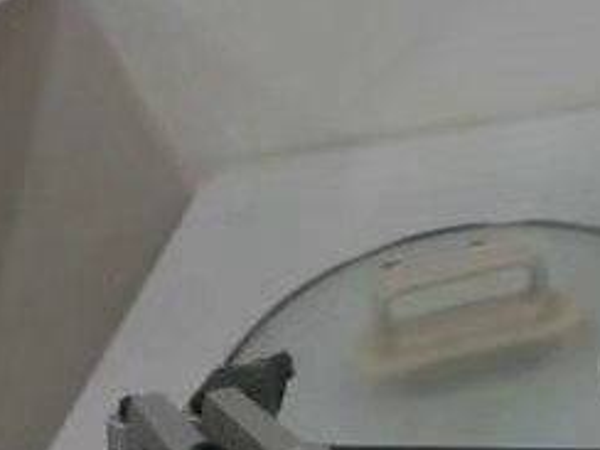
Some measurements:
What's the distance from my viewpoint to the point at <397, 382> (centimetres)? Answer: ~42.0 centimetres
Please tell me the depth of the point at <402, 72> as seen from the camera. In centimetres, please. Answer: ~66.6 centimetres
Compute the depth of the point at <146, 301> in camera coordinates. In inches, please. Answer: ~22.1 inches
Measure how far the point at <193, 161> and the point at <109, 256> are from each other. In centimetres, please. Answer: ~13.8 centimetres
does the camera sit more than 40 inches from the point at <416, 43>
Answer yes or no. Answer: No
